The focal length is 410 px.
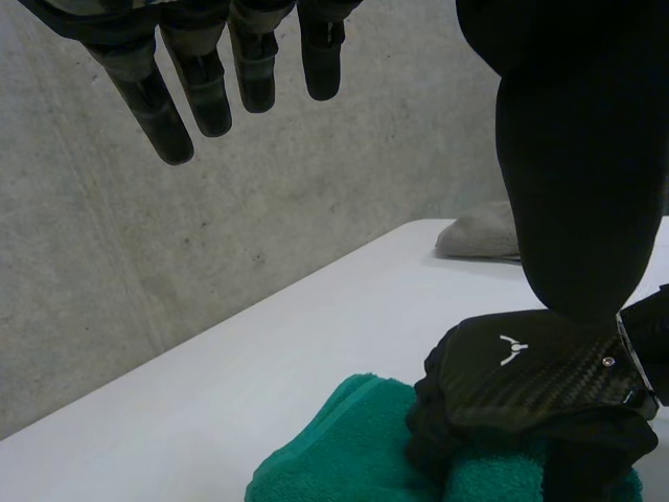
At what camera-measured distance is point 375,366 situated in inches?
17.92

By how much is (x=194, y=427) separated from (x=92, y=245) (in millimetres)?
311

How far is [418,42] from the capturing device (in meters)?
1.01

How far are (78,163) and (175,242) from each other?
0.17 meters

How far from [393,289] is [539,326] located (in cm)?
41.2

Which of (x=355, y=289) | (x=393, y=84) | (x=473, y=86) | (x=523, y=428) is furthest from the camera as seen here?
(x=473, y=86)

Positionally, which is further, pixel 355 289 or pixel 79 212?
pixel 355 289

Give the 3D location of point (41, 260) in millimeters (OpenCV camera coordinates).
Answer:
(-390, 8, 538)

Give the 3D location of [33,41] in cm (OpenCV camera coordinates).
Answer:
(-38.3, -27.1, 51.8)

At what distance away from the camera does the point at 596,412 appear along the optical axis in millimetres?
181

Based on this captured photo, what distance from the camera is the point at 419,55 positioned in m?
1.01

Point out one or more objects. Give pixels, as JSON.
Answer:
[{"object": "towel", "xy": [335, 455]}]

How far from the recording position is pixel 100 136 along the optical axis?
1.882 feet

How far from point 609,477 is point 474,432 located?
0.197ft

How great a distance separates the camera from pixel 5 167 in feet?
1.67

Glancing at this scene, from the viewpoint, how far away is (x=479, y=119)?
1209 millimetres

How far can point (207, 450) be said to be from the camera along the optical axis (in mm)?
392

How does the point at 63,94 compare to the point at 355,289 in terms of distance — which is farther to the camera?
the point at 355,289
